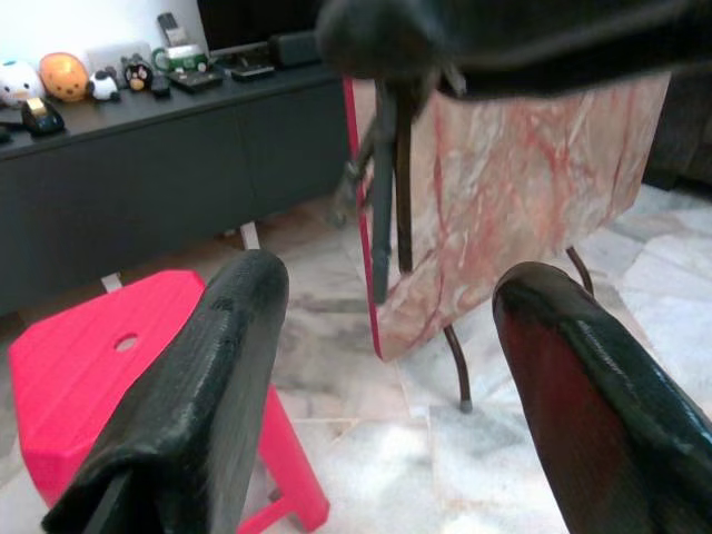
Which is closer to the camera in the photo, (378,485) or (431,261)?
(431,261)

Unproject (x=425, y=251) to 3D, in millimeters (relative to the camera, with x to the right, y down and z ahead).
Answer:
(113, -19, 766)

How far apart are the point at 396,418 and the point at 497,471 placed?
23.6cm

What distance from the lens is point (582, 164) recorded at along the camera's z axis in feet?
3.138

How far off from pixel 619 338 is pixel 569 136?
3.041ft

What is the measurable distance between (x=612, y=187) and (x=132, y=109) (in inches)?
46.00

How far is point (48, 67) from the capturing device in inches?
45.12

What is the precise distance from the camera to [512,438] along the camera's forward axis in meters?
0.964

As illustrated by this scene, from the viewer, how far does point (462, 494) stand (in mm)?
875

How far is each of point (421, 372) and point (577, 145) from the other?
62.2cm

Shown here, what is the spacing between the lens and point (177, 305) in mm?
687

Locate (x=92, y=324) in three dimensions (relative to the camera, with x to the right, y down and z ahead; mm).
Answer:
(-393, 90, 668)

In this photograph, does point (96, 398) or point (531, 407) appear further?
point (96, 398)

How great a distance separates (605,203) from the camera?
43.51 inches

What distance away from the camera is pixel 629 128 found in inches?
40.00

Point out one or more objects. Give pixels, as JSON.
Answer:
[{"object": "held keys", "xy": [385, 200]}]

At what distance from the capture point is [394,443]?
38.28 inches

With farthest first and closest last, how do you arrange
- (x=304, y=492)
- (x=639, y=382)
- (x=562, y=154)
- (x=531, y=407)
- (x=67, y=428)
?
1. (x=562, y=154)
2. (x=304, y=492)
3. (x=67, y=428)
4. (x=531, y=407)
5. (x=639, y=382)
